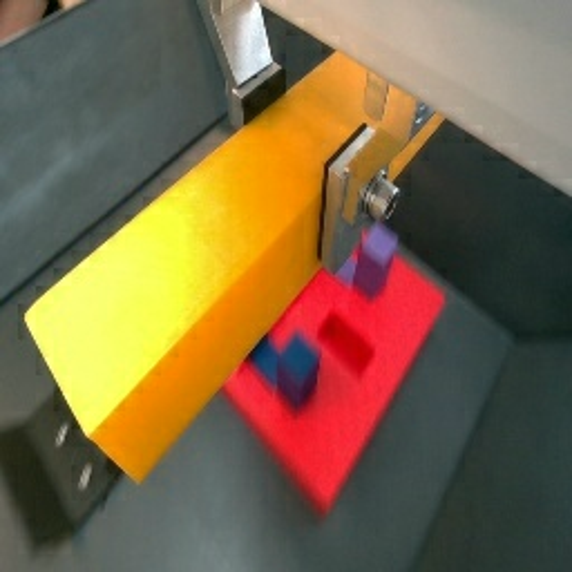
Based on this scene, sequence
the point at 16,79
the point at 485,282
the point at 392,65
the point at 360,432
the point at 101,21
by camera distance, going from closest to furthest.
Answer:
the point at 392,65
the point at 360,432
the point at 485,282
the point at 16,79
the point at 101,21

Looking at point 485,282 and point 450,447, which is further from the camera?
point 485,282

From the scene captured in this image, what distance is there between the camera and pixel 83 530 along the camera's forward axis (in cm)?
36.1

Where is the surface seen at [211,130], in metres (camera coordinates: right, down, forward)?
(-0.123, -0.209, 0.626)

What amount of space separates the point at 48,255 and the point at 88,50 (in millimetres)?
240

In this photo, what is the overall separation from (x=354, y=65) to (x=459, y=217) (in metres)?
0.326

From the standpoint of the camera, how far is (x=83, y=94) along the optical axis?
0.520 metres

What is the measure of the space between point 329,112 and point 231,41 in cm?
4.7

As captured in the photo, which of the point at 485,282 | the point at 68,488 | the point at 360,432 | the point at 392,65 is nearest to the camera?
the point at 392,65

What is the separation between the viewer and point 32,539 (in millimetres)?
326

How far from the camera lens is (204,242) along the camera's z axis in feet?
0.383

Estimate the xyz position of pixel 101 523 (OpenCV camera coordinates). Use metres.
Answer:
(-0.187, 0.188, 0.363)

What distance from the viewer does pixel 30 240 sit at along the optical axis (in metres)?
0.491

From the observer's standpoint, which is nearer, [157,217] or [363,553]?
[157,217]

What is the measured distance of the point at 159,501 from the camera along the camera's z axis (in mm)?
372

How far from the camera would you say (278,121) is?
147mm

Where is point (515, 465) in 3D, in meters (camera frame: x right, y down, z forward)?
(0.233, 0.134, 0.342)

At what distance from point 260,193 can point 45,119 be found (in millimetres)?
517

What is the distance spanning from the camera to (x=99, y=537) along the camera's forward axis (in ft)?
1.176

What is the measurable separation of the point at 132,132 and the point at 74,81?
9.3 centimetres

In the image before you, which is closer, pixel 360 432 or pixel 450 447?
pixel 360 432

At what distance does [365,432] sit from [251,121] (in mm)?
276

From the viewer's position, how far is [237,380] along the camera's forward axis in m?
0.371
